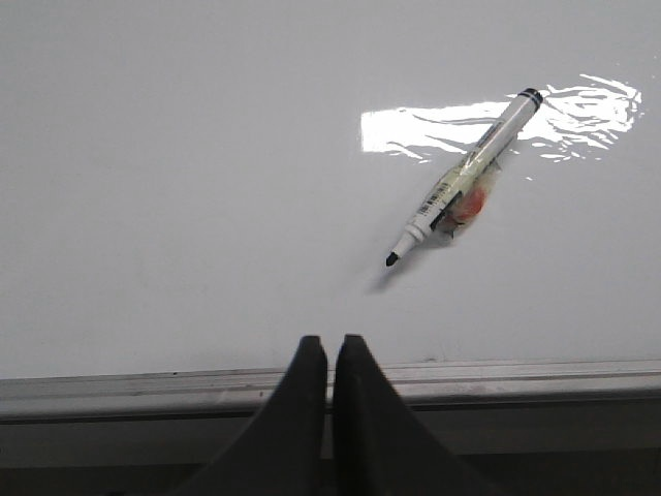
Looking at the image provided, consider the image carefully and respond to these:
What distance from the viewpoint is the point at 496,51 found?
337 mm

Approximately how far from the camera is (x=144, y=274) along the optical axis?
301mm

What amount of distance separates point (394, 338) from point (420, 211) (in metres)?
0.073

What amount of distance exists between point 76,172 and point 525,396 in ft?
0.960

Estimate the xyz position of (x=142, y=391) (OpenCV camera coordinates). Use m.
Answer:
(-0.102, 0.088, 0.276)

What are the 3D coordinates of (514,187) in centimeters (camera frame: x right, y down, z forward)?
(11.2, -2.4, 31.1)

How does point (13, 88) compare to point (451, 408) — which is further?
point (13, 88)

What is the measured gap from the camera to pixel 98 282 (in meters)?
0.300

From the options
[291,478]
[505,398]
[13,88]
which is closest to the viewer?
[291,478]

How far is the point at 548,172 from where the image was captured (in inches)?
12.33

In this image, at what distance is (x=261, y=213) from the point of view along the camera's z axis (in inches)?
12.21

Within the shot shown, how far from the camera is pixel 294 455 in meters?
0.069

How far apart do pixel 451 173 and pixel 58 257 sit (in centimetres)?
23.6

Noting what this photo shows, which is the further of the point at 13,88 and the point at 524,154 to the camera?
the point at 13,88

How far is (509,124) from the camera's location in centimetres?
30.0

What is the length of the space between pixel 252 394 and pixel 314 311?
55mm

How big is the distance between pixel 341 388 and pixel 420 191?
0.230 meters

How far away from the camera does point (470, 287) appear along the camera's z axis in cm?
29.4

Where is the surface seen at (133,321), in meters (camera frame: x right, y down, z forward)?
(-0.113, 0.054, 0.292)

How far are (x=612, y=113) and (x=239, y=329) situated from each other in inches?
10.46

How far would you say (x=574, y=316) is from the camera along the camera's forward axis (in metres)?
0.288

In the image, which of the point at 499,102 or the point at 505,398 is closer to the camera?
the point at 505,398

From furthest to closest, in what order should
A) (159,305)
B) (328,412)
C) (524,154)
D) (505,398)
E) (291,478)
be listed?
(524,154)
(159,305)
(505,398)
(328,412)
(291,478)
